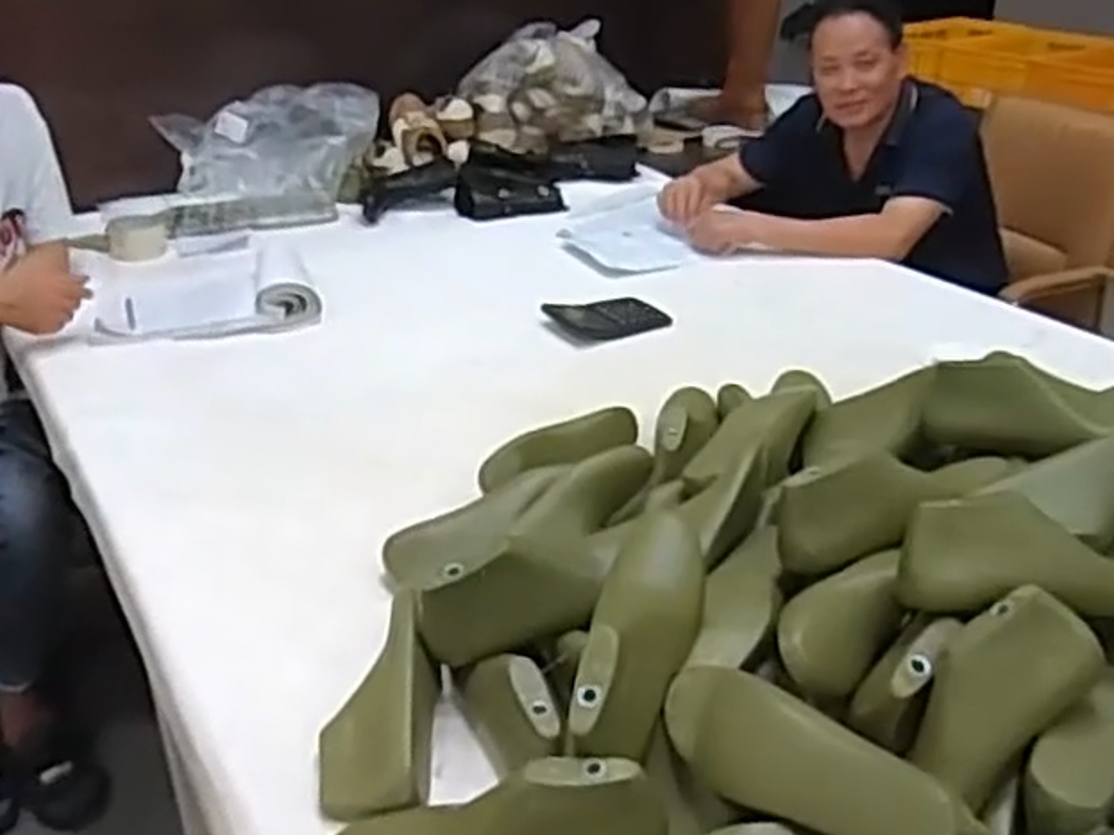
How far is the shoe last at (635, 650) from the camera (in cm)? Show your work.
Edge pixels: (677, 510), (596, 755)
Actual size ≈ 19.7 cm
Size in pixels = √((677 − 596)² + (755 − 510)²) = 258 px
Focal length ≈ 1120 px
Distance from the camera = focal length × actual size ÷ size in pixels = 1120 × 19.7 ÷ 258 = 85.5 cm
